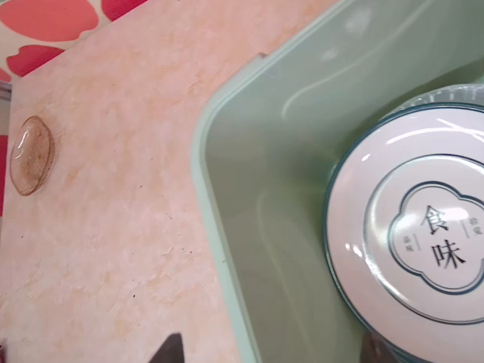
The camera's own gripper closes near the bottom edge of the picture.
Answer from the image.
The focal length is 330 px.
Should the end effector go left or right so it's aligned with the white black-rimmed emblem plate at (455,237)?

right

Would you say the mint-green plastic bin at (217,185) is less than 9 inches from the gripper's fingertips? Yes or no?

Yes

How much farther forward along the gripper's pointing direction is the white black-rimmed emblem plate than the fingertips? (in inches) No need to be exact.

5

